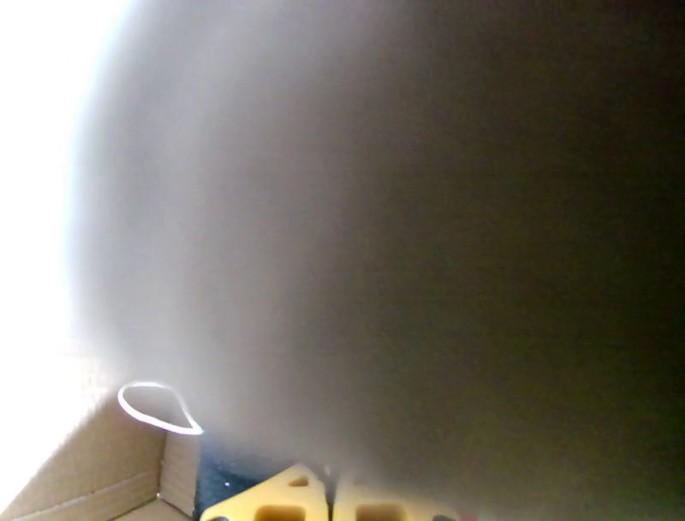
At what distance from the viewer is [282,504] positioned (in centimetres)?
6.8

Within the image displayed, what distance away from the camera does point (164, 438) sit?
0.178m

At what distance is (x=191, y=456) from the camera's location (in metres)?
0.173

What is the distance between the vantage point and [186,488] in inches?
6.71
